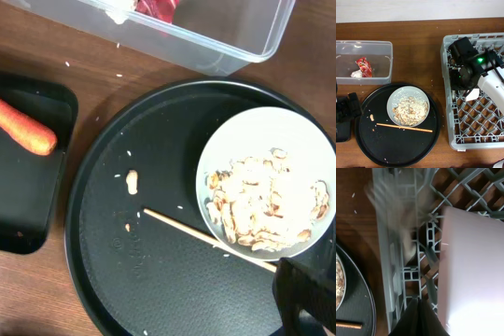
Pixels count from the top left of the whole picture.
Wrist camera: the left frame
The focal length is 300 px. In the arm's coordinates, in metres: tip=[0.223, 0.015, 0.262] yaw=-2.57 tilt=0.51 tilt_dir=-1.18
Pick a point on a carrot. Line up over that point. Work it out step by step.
Carrot: at (7, 114)
Where the gripper would land: (106, 205)
Offset right in the picture ≈ -0.110 m
Offset up in the picture ≈ 0.102 m
Picture right, in the arm's axes = (cos(yaw), sin(yaw)) = (cos(-2.57), sin(-2.57)) = (-0.841, -0.541)
Picture up, in the arm's axes = (-sin(yaw), cos(yaw)) = (0.541, -0.841)
Move = offset right · picture right + offset up · picture up = -0.110 · (-0.841, -0.541) + 0.102 · (0.541, -0.841) = (0.148, -0.026) m
New position = tip + move = (0.223, 0.015) + (0.148, -0.026) = (0.371, -0.011) m
Length of the move = √(0.148² + (-0.026)²) = 0.150 m
Lined up before moving (within 0.02 m)? 0.150 ≥ 0.02, so no
